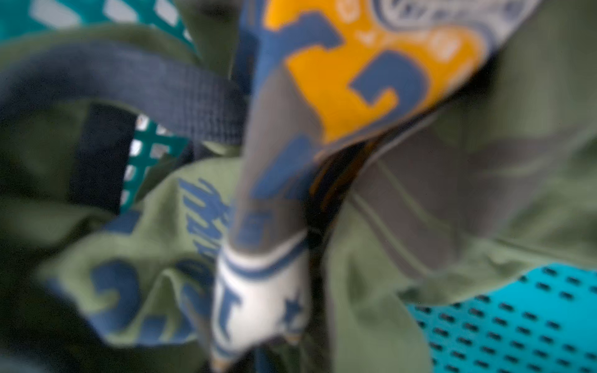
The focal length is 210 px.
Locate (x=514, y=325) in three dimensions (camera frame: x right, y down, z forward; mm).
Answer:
(133, 86, 131)

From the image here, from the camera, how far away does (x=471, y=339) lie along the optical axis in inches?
5.26

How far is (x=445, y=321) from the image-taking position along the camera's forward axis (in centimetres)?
13.3

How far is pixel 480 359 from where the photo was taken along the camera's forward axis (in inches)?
5.28

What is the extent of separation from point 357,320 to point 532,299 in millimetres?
147

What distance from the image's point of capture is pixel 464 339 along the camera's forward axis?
0.439ft

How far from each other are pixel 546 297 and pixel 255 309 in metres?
0.18

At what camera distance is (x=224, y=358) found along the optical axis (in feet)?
0.19

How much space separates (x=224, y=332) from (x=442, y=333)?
0.14 metres

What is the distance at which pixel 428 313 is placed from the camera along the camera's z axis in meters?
0.13

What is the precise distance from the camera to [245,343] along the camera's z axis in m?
0.06

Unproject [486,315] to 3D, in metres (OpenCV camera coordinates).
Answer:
(0.116, 0.080, 0.132)

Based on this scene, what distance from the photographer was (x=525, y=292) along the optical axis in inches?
5.05

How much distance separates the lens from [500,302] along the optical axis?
5.12 inches

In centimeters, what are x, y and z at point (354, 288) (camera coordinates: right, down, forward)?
(1.5, 3.0, 6.1)
